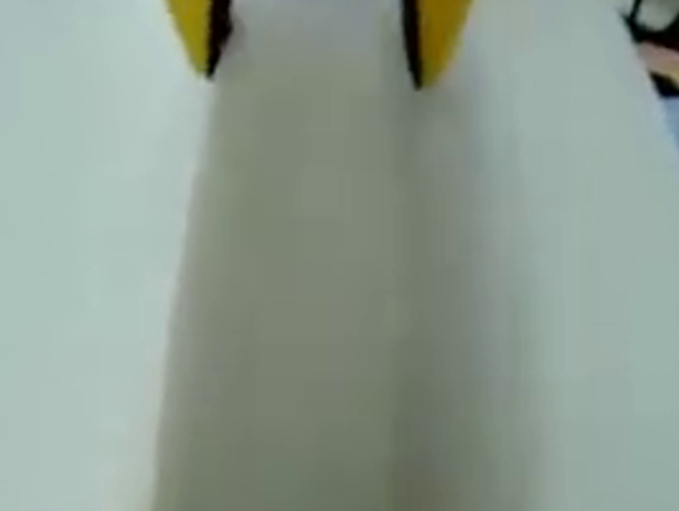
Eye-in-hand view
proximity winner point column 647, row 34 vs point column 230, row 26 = Point column 230, row 26.
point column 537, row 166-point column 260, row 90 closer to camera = Point column 260, row 90.
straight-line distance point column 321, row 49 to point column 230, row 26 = 3.4 cm.
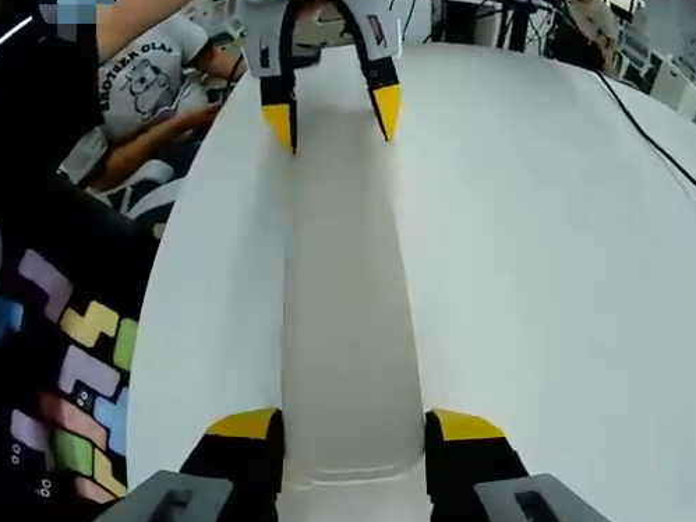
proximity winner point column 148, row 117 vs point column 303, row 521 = Point column 303, row 521.
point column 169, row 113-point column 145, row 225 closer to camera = Point column 145, row 225.
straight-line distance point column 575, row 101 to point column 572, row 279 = 29.4 cm.
